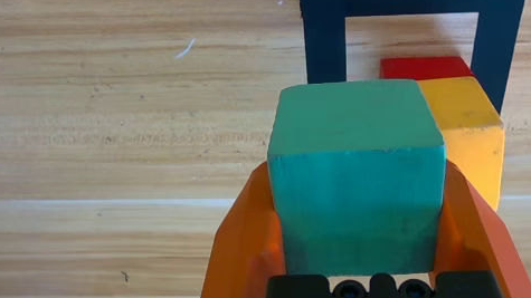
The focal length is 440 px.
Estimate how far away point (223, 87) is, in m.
0.228
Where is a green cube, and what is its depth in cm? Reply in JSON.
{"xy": [354, 174], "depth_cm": 10.7}
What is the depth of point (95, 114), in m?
0.238
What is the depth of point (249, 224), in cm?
10.8
